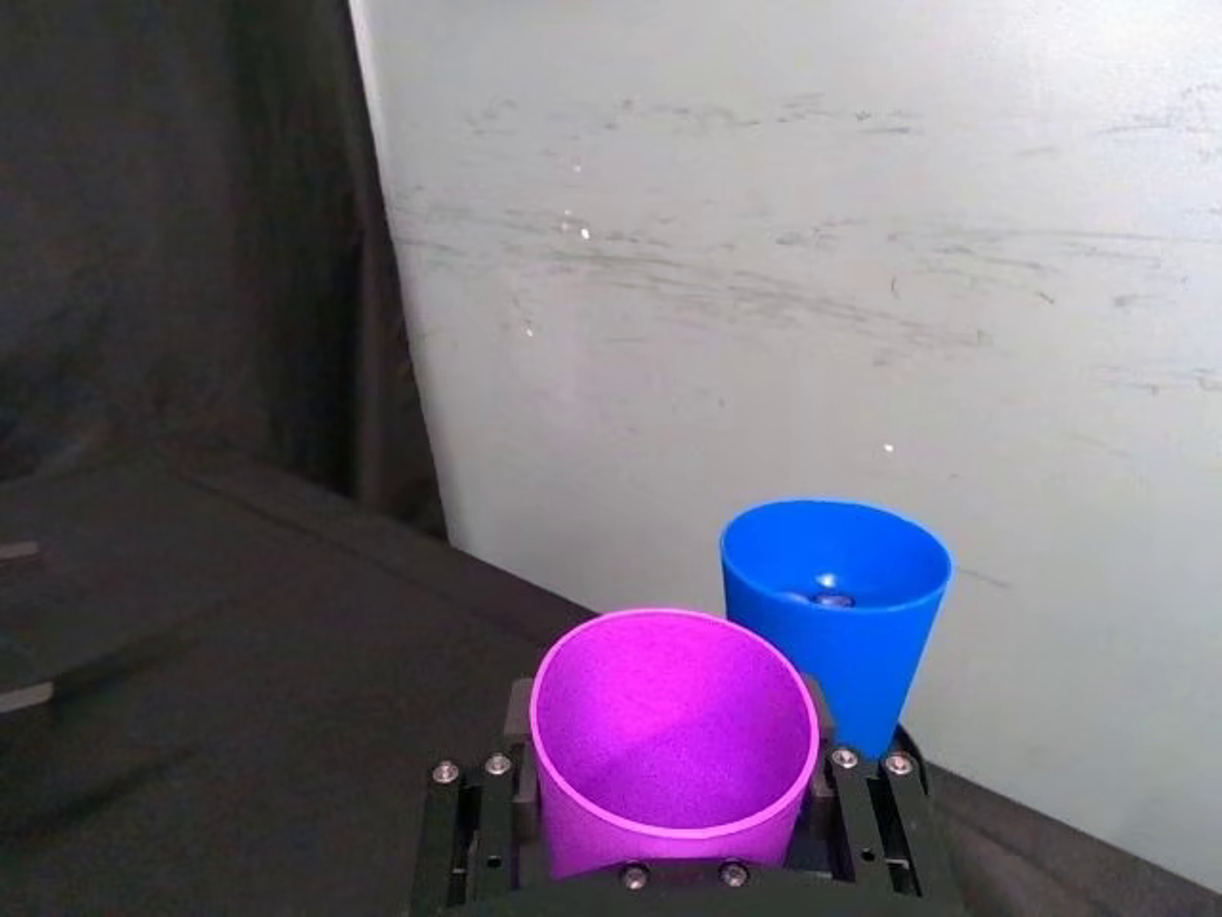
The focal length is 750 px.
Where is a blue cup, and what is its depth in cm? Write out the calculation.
Pixel: (835, 612)
Edges: (723, 578), (924, 651)
Size in the image = √((924 − 723)² + (651 − 578)²) = 214 px
Actual size ≈ 5.5 cm
Distance = focal length × actual size ÷ size in the image = 750 × 5.5 ÷ 214 = 19.3 cm
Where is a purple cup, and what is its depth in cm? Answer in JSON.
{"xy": [673, 734], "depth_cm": 16.8}
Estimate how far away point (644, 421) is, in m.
0.766
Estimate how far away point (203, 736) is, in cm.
38.4
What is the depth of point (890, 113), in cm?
52.0
